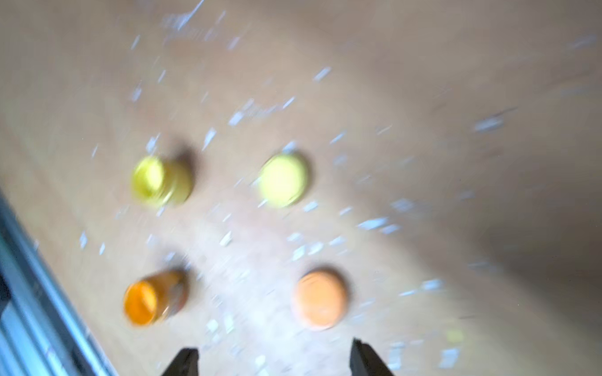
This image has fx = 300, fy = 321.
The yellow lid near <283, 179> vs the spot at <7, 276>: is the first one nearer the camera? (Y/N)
Y
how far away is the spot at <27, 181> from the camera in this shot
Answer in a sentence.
Along the camera's viewing axis, the spot at <27, 181> is 28cm out.
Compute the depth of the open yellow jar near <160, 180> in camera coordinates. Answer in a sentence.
The camera is separated from the open yellow jar near <160, 180> by 21cm.
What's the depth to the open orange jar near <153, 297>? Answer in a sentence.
In camera coordinates, the open orange jar near <153, 297> has a depth of 20cm.
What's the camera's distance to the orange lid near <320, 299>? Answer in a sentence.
Seen from the camera, the orange lid near <320, 299> lies at a depth of 19cm.
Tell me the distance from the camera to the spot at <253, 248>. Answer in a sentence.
In this image, the depth of the spot at <253, 248> is roughly 21cm.
